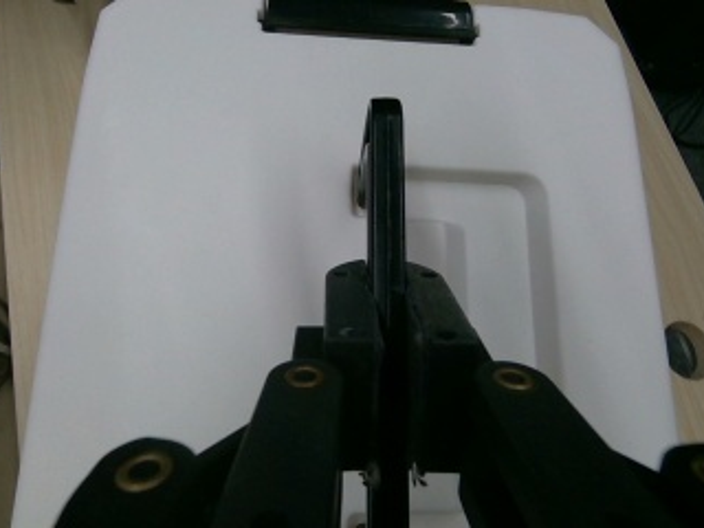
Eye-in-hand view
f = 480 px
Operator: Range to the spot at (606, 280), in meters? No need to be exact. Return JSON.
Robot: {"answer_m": 0.13}
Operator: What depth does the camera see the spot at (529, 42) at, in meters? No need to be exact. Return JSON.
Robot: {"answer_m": 0.15}
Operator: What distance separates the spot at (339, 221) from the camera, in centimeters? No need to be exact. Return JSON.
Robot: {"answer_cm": 13}
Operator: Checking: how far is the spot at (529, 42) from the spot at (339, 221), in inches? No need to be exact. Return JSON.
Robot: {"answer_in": 3}
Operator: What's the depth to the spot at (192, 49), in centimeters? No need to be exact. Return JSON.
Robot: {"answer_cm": 14}
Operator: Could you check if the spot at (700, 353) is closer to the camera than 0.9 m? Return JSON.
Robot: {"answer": true}
